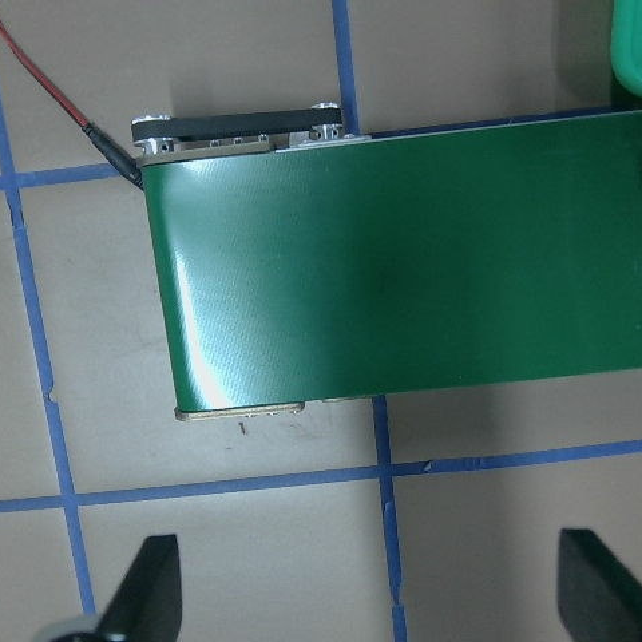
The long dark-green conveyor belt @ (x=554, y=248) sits 10.2 inches from the gripper's fingertips.
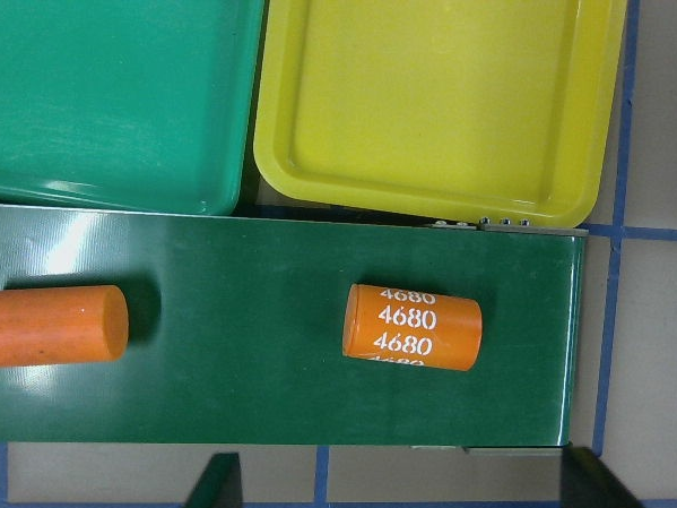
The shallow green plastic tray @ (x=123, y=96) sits 13.6 inches from the gripper's fingertips.
